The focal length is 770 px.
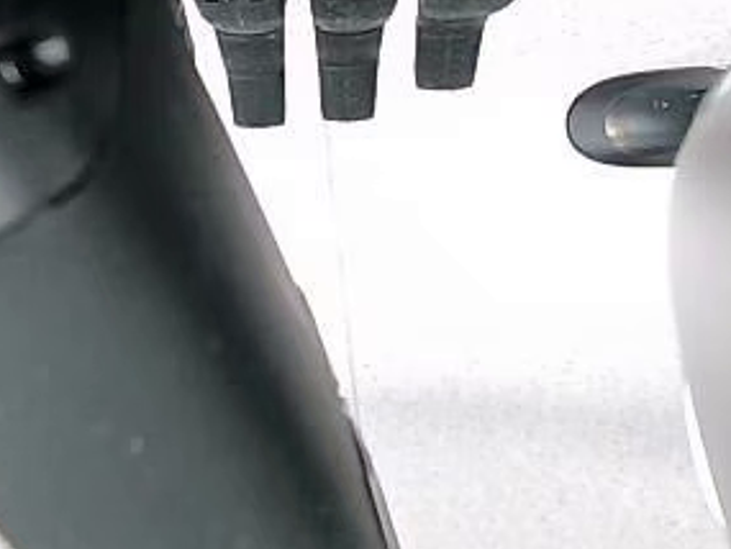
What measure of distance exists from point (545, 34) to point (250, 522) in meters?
0.52

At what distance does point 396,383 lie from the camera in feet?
2.01

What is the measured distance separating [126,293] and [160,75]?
0.02 metres

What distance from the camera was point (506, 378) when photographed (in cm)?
59.3

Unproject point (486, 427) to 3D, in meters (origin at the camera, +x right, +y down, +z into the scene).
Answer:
(0.085, 0.111, 0.604)

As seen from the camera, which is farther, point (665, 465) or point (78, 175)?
point (665, 465)

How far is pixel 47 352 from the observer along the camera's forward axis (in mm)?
58

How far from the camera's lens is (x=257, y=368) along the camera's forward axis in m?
0.07

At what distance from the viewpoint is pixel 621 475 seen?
0.59 metres

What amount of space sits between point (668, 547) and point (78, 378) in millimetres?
604

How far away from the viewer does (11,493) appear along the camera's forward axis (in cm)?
6.5

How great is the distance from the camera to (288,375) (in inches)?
2.89

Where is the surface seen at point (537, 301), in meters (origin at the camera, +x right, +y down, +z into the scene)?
(0.118, 0.017, 0.577)

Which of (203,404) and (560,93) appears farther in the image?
(560,93)

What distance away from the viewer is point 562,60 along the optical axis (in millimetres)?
543

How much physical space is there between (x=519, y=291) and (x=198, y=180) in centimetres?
52.9

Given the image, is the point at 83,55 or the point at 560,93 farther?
the point at 560,93

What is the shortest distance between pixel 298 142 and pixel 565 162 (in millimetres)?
191

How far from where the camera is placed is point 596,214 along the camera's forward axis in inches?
21.95

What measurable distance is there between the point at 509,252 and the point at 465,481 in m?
0.18

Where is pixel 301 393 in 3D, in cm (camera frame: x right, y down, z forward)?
(-0.6, 1.1, 7.5)
